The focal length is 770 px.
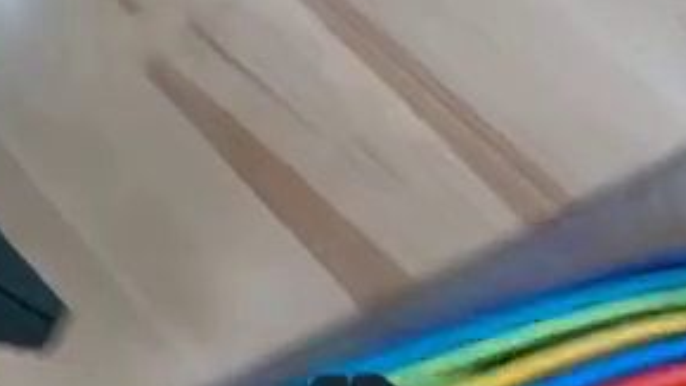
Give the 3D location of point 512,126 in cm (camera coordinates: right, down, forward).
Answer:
(4.2, -1.6, 19.8)

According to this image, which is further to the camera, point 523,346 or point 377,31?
point 377,31

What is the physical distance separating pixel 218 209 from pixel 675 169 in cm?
11.3

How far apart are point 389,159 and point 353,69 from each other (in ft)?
0.084

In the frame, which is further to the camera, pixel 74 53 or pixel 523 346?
pixel 74 53

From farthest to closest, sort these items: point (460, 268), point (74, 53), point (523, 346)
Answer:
point (74, 53) → point (460, 268) → point (523, 346)

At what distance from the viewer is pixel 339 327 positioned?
0.195 metres

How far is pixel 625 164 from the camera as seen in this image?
0.193 m

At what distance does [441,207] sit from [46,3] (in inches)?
4.98

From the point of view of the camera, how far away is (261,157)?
0.672 feet

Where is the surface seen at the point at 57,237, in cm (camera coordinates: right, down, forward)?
(-8.0, 1.2, 20.8)

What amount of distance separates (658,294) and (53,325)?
0.395 feet

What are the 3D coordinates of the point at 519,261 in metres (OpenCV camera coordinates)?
(0.043, 0.017, 0.192)

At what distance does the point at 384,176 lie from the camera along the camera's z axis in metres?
0.200

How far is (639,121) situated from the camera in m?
0.194

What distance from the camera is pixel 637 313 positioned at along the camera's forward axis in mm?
153

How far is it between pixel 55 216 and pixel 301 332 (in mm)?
77

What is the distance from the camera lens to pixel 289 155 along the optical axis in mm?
204

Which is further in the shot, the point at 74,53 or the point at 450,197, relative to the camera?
the point at 74,53

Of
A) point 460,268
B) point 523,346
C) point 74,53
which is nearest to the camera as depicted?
point 523,346

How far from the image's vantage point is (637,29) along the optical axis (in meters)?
0.198

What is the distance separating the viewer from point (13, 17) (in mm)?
221

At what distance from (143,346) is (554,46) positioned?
0.430 ft
